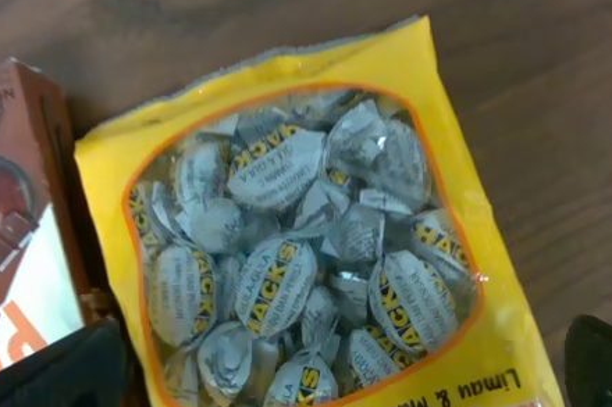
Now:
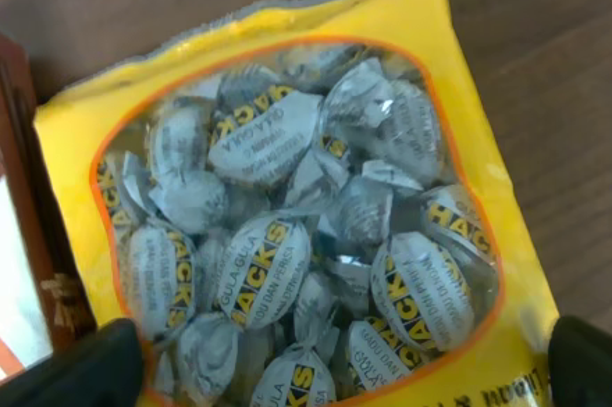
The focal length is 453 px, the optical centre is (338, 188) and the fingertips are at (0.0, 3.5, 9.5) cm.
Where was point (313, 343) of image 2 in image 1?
[318, 349]
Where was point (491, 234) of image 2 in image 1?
[470, 251]
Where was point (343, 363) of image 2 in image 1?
[345, 365]
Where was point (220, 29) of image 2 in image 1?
[236, 74]
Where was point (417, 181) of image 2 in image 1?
[408, 206]
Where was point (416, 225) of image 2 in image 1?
[407, 245]
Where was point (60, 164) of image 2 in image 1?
[97, 191]
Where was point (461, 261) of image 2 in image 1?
[445, 275]
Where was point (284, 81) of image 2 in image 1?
[292, 119]
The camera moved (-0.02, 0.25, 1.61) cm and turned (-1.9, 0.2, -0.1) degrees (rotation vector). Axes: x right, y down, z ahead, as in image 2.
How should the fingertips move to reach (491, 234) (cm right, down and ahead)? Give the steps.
Match in image 1: (470, 251)
Lens distortion: small
Without the rotation = (470, 251) rotated by (1.9, -0.2, 0.1) degrees = (468, 236)
Shift in x = 468 - 491 = -23 px
Pixels from centre = 468 - 338 = 130 px
Depth = (focal length * move right - pixels from centre * move ahead) / shift = (453 * (-0.02) - 130 * 1.61) / (-23) = (-9.06 - 209.3) / (-23) = -218.36 / (-23) = 9.5 cm
Right of the camera = (x - centre x) * depth / focal length = (491 - 338) * 9.5 / 453 = 3.2 cm
Down from the camera = (y - centre y) * depth / focal length = (234 - 188) * 9.5 / 453 = 1.0 cm
Offset = (right, down, depth) - fingertips = (3.2, 1.0, 9.5) - (0.0, 3.5, 9.5) = (3.2, -2.5, 0.0) cm
If I closed now, would that point be between the fingertips? no
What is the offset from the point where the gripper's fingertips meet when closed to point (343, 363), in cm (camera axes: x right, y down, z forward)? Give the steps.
Match in image 1: (345, 365)
Lens distortion: small
Without the rotation = (345, 365) rotated by (1.9, -0.2, 0.1) degrees = (343, 348)
Shift in y = 348 - 363 = -15 px
Pixels from centre = 348 - 188 = 160 px
Depth = (focal length * move down - pixels from centre * move ahead) / shift = (453 * 0.25 - 160 * 1.61) / (-15) = (113.25 - 257.6) / (-15) = -144.35 / (-15) = 9.6 cm
Right of the camera = (x - centre x) * depth / focal length = (343 - 338) * 9.6 / 453 = 0.1 cm
Down from the camera = (y - centre y) * depth / focal length = (363 - 188) * 9.6 / 453 = 3.7 cm
Offset = (right, down, depth) - fingertips = (0.1, 3.7, 9.6) - (0.0, 3.5, 9.5) = (0.1, 0.2, 0.1) cm
If I closed now, would that point be between the fingertips? yes
